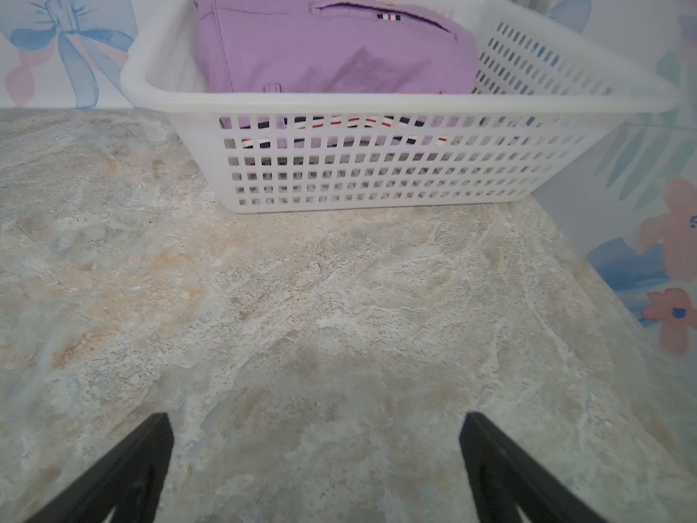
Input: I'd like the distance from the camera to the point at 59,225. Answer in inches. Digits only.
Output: 8.3
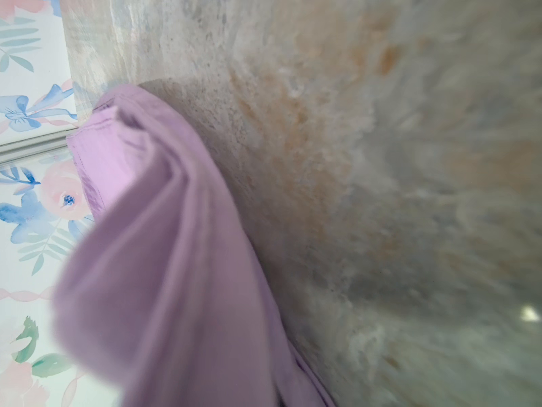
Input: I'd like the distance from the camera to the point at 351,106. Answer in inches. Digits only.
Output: 2.6
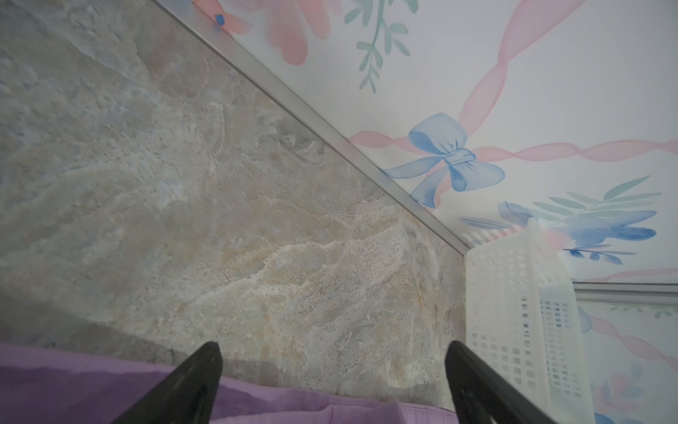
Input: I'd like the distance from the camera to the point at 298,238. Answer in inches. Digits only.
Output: 8.2
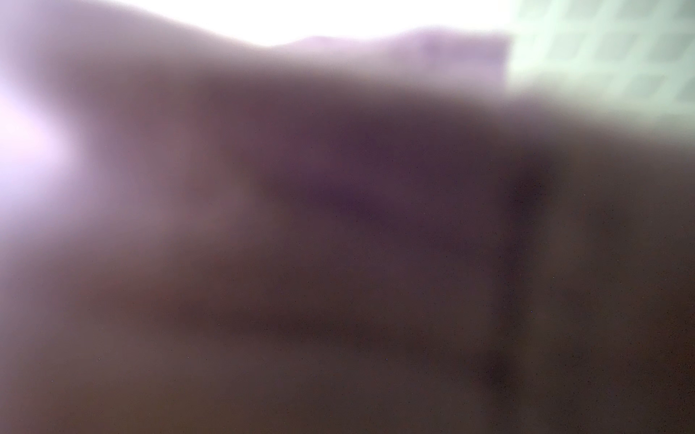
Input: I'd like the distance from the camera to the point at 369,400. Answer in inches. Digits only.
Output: 2.4
